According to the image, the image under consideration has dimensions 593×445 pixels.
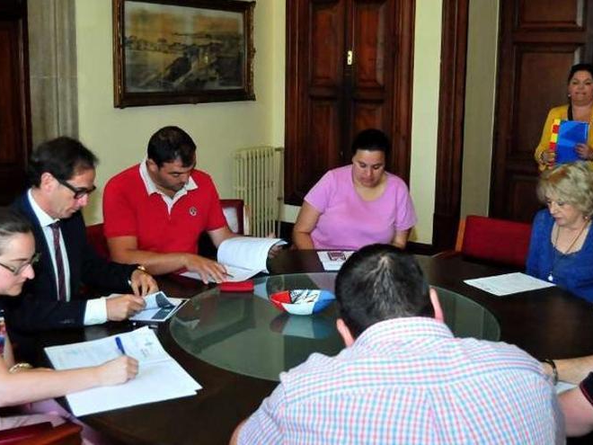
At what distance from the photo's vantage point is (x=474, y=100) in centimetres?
563

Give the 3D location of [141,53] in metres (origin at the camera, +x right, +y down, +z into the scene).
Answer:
(-0.98, -1.06, 5.30)

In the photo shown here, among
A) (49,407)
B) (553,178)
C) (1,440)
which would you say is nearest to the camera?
(1,440)

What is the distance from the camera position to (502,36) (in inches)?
225

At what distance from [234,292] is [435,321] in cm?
143

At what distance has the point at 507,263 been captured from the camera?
11.6ft

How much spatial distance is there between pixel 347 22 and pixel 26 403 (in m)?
4.49

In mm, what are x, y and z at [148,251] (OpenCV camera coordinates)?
(-581, 113, 3311)

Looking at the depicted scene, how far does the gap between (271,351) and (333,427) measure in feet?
2.91

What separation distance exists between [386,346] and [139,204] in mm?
2095

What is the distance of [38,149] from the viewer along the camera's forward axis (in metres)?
2.65

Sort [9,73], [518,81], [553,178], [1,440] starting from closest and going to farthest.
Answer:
[1,440], [553,178], [9,73], [518,81]

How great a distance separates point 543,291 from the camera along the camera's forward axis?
2820 millimetres

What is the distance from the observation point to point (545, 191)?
123 inches

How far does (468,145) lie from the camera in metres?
5.66

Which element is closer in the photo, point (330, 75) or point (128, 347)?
point (128, 347)

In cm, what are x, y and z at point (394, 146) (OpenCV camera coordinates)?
(69, -53, 586)

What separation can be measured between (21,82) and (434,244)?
2869 millimetres

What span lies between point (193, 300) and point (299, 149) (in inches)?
150

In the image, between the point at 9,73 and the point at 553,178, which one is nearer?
the point at 553,178

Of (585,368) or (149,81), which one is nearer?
(585,368)

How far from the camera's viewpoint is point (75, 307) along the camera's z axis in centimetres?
241

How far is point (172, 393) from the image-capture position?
1944mm
